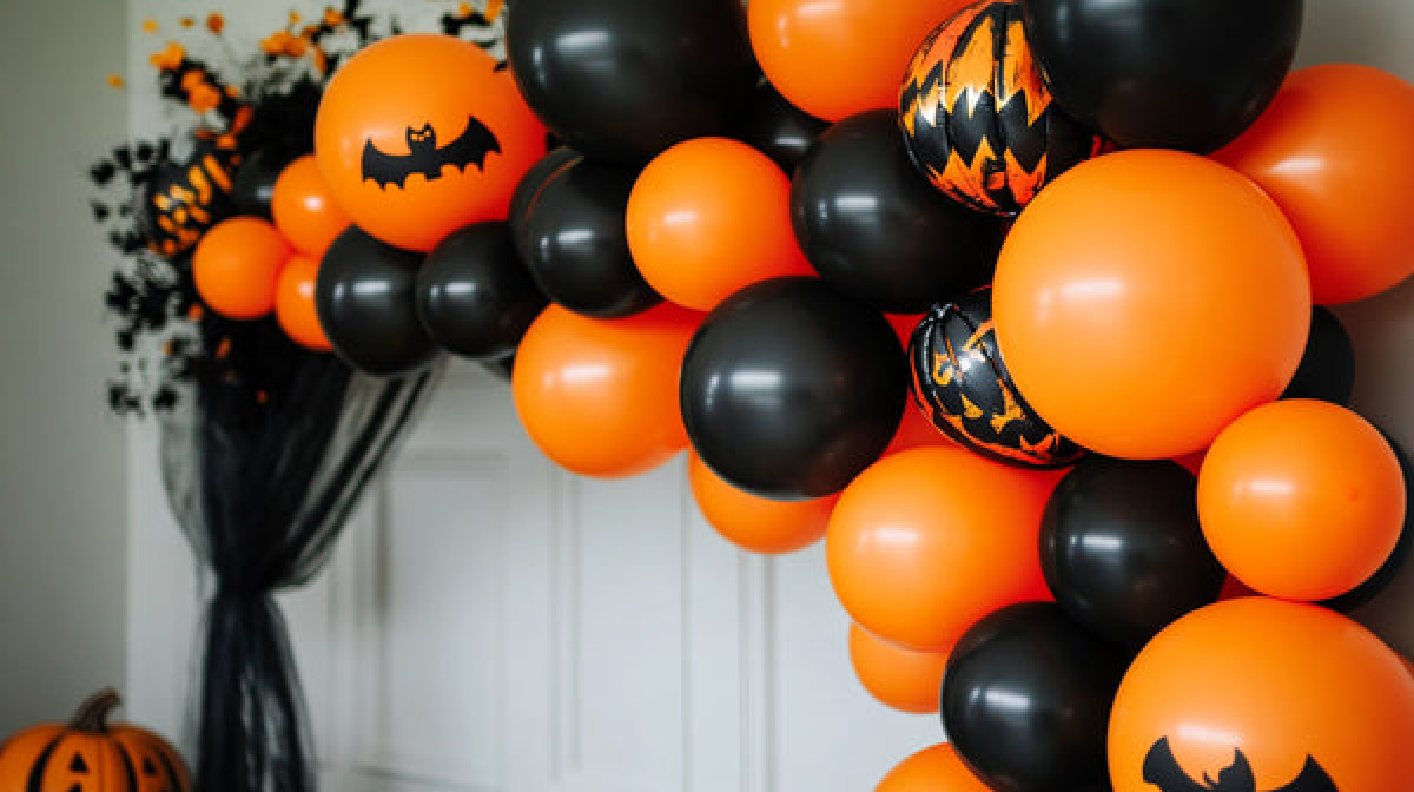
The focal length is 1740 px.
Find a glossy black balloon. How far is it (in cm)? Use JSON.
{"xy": [793, 387], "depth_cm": 167.2}
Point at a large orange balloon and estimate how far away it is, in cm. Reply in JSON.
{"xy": [1151, 302], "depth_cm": 142.0}
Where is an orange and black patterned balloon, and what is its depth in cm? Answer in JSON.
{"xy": [979, 387], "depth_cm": 162.0}
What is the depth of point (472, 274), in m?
2.029
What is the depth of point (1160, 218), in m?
1.432
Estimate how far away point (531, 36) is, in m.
1.823
